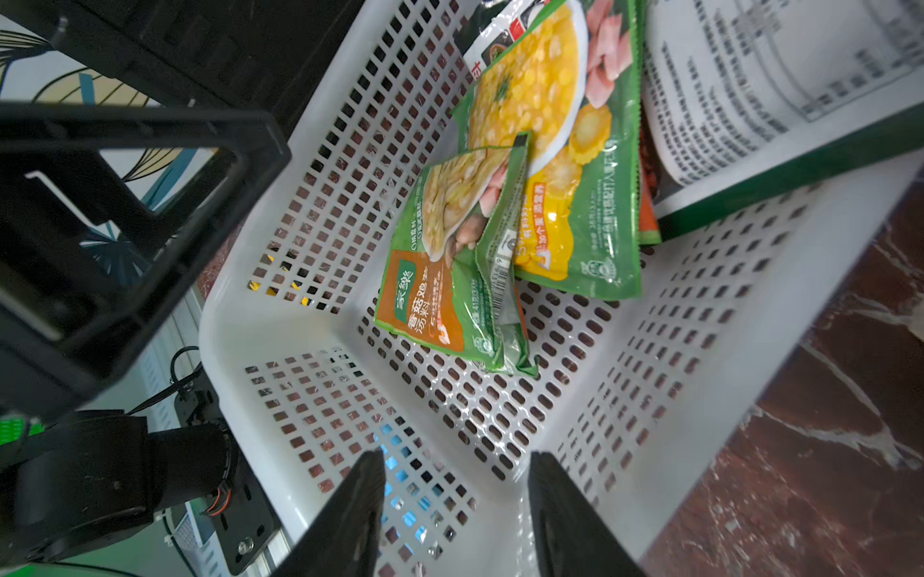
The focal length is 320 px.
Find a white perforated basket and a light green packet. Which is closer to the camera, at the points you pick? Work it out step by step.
White perforated basket: pixel (659, 367), depth ~ 14.2 cm
Light green packet: pixel (447, 293), depth ~ 18.6 cm
Compare the depths: 14.2 < 18.6
Closer to the camera: white perforated basket
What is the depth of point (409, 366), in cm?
26.8
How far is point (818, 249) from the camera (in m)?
0.101
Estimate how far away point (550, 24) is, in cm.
15.2
